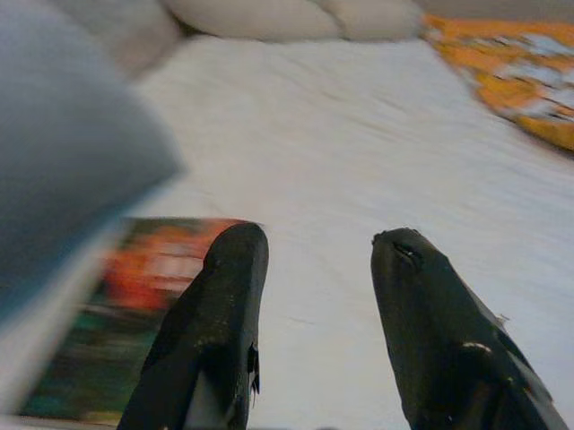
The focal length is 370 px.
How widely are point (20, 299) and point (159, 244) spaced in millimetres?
122

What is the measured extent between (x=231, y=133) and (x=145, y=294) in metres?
0.321

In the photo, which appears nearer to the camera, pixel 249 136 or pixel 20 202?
pixel 20 202

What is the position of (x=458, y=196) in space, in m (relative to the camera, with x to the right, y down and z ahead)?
(0.214, -0.025, 0.463)

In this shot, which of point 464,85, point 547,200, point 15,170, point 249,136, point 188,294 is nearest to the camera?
point 188,294

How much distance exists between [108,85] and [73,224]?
14.5cm

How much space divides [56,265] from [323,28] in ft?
3.052

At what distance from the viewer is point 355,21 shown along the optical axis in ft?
3.332

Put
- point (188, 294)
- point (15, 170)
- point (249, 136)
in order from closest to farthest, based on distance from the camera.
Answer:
1. point (188, 294)
2. point (15, 170)
3. point (249, 136)

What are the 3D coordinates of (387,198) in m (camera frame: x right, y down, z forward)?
(0.121, -0.023, 0.453)

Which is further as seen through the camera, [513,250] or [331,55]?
[331,55]

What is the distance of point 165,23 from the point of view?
2.966ft

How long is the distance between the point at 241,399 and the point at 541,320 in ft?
1.136

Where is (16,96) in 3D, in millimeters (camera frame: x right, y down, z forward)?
(-220, -97, 294)

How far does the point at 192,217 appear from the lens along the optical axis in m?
0.406

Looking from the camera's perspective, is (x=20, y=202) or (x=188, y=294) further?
(x=20, y=202)

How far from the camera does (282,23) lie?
0.985 meters

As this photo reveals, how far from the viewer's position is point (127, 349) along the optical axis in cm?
28.0

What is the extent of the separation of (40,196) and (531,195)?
0.542 metres

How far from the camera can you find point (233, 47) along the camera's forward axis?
0.938m

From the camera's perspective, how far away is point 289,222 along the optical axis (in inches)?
16.05

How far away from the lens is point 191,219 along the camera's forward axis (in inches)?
15.69

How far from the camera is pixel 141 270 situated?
0.339m
